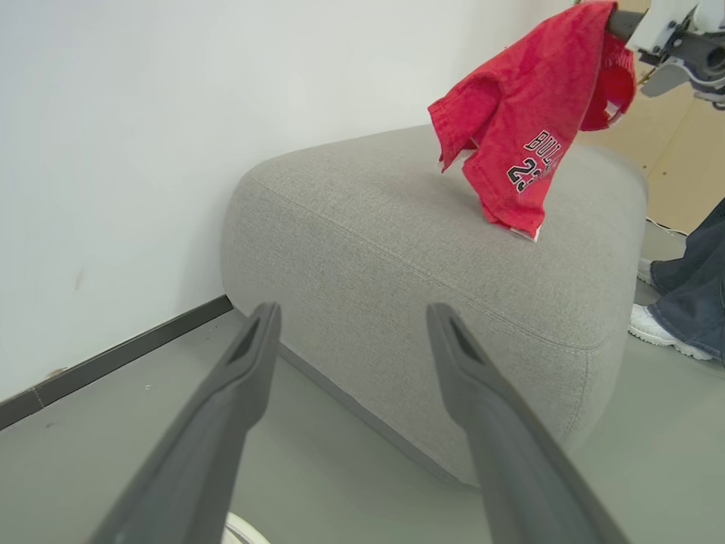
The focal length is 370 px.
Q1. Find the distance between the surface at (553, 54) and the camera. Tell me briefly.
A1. The surface at (553, 54) sits about 36.0cm away.

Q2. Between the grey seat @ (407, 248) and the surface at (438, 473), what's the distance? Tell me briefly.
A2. Around 36.6cm, point to point.

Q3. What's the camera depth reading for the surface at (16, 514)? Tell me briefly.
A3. 42.2cm.

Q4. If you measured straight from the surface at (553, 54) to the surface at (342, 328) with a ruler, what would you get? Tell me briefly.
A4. Around 37.1cm.

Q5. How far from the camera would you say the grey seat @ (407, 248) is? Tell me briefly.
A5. The camera is 41.5cm from the grey seat @ (407, 248).

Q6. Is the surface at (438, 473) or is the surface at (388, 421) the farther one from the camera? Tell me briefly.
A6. Farther: the surface at (438, 473)

